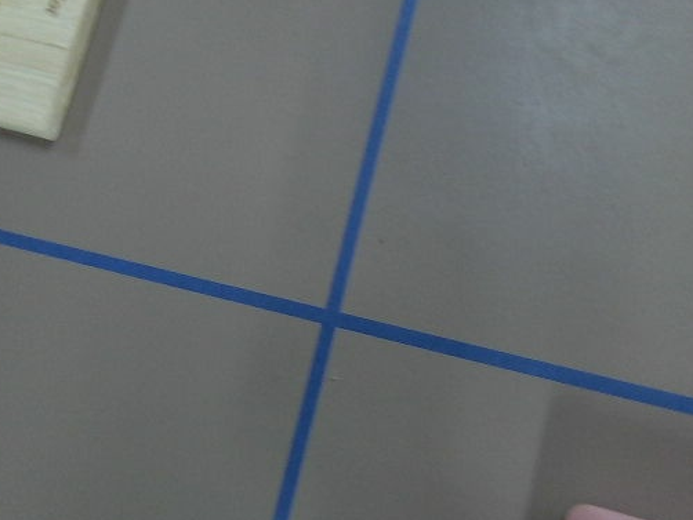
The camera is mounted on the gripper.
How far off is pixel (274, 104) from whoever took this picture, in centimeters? 45.6 centimeters.
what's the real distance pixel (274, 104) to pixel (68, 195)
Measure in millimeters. 164 millimeters.
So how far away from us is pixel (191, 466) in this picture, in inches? 16.7 inches.
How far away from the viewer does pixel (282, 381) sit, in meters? 0.424 meters.
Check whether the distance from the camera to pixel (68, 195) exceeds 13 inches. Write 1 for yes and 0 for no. 1
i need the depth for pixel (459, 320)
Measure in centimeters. 41.2 centimeters.
